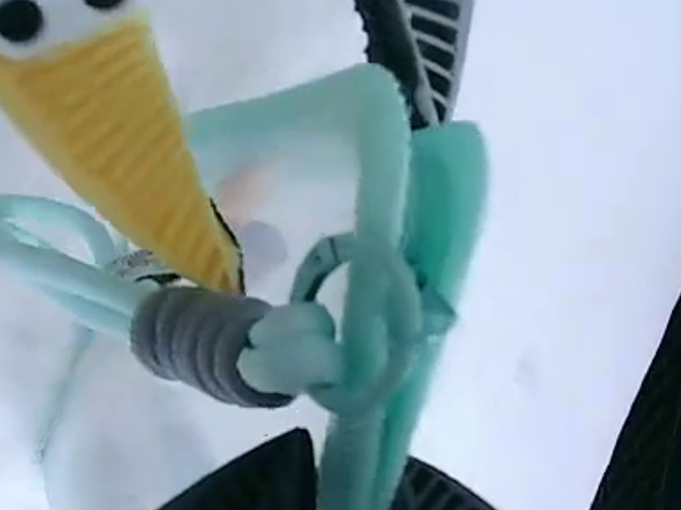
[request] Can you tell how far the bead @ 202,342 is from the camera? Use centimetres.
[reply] 12.8
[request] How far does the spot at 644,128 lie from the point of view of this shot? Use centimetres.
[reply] 40.5
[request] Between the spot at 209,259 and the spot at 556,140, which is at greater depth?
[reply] spot at 556,140
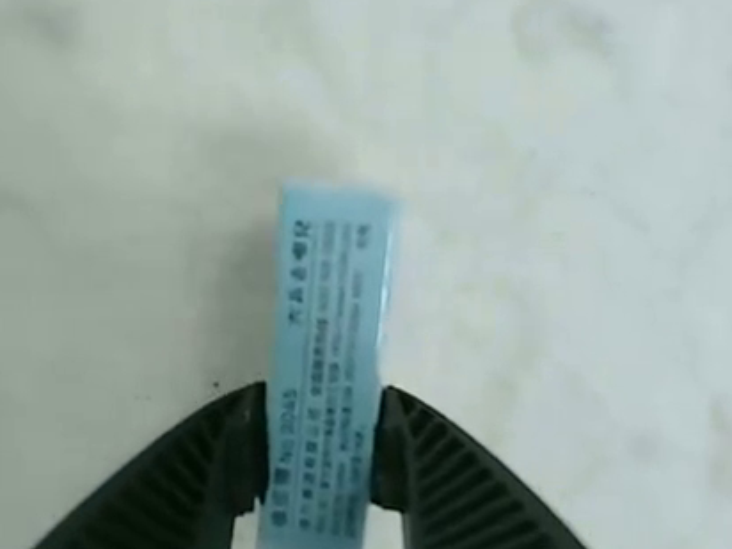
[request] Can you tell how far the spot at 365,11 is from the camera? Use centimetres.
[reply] 13.0
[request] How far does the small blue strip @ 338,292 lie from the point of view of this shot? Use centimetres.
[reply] 11.9
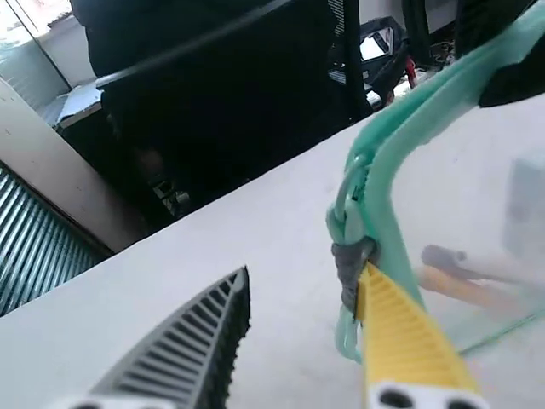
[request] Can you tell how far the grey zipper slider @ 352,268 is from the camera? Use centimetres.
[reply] 14.4
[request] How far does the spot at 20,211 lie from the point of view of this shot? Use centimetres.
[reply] 99.4
